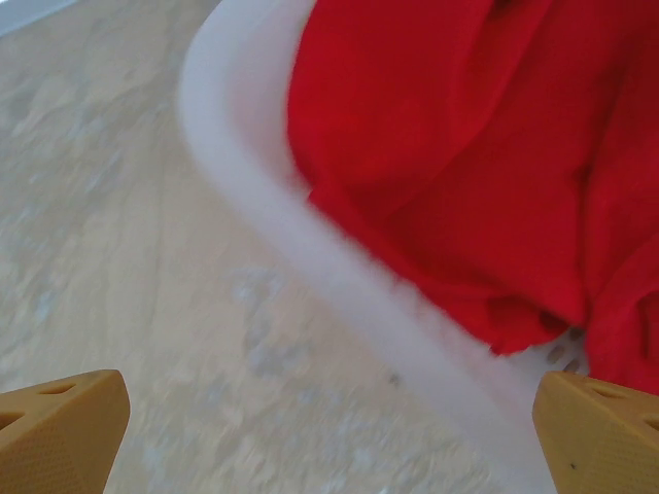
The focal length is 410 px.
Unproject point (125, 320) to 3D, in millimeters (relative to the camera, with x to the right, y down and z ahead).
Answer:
(-105, 40, 209)

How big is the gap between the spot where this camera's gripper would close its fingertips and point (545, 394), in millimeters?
48

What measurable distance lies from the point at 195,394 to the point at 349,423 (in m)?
0.079

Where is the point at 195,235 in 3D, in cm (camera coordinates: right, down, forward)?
(-6.9, -0.5, 21.3)

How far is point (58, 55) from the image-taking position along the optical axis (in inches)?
9.06

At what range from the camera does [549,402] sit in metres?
0.089

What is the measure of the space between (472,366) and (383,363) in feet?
0.143

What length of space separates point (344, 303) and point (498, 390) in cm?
8.6

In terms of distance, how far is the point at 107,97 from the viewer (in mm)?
226

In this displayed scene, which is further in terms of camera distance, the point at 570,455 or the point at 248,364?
the point at 248,364

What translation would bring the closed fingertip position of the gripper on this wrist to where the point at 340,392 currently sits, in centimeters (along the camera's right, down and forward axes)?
(0.6, 3.9, 10.6)

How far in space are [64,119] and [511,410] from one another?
0.925ft

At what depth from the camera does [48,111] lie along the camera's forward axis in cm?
22.6

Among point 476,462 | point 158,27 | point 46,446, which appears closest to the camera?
point 46,446

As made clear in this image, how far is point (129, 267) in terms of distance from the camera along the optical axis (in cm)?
21.3

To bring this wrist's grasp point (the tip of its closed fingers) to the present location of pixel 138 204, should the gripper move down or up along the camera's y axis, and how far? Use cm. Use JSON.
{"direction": "up", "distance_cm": 5.5}

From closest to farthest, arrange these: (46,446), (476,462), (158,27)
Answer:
1. (46,446)
2. (476,462)
3. (158,27)

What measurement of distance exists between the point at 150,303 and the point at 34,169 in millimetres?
101

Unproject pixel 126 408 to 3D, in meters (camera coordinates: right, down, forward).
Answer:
(-0.048, 0.039, 0.096)

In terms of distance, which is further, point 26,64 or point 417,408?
point 26,64

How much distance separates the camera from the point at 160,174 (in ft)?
0.716

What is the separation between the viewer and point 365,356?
0.662ft

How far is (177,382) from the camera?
0.204 meters

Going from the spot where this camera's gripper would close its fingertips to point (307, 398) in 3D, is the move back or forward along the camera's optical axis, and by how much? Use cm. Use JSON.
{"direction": "forward", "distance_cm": 10.7}

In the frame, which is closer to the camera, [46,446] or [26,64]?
[46,446]

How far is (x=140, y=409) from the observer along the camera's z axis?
204 mm

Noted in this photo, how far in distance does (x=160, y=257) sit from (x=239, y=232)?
0.044 m
